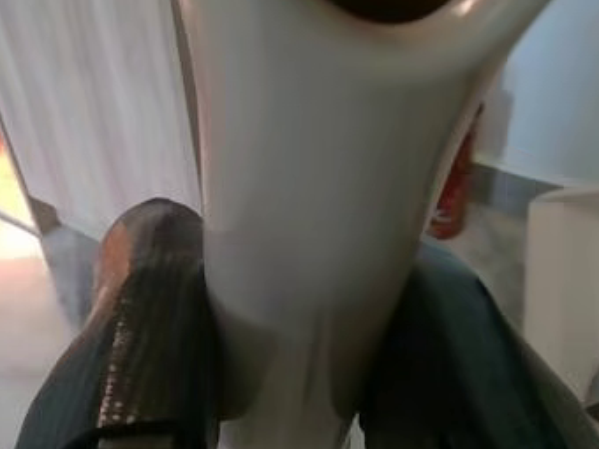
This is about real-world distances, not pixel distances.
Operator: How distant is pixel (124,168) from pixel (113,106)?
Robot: About 107 mm, straight-line.
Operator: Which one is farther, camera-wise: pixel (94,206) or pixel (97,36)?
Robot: Pixel (94,206) is the farther one.
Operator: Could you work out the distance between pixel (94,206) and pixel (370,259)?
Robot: Estimated: 1103 mm.
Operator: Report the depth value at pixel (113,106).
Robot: The camera is 927 mm from pixel (113,106).
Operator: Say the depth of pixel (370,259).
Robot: It's 68 mm away.
